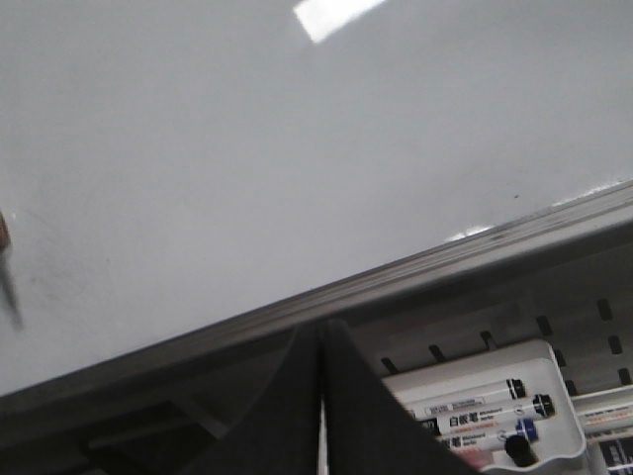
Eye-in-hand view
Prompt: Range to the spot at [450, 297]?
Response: 29.3 centimeters.

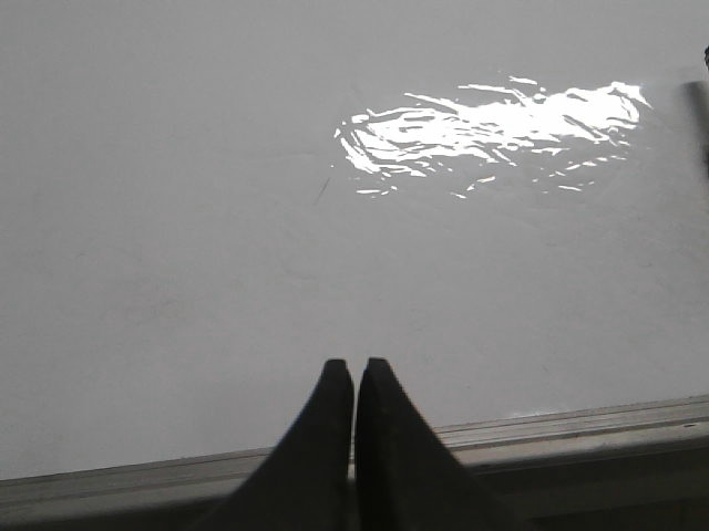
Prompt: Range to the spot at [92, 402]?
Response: 25.3 centimeters.

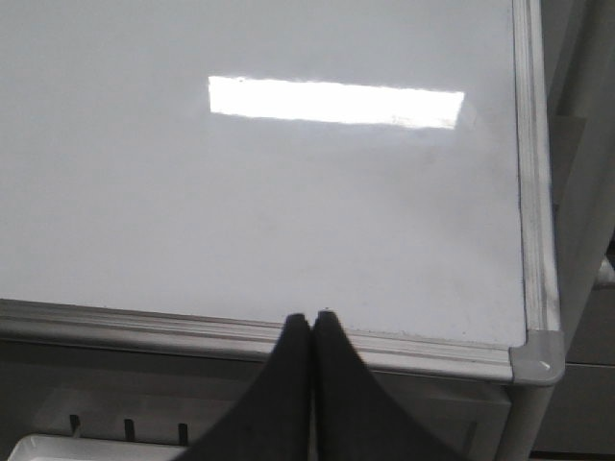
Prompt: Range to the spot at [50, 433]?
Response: 36.5 centimeters.

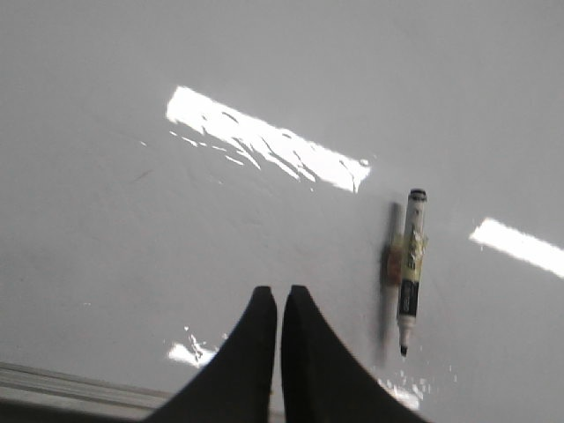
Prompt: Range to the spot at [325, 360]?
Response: 7.8 centimeters.

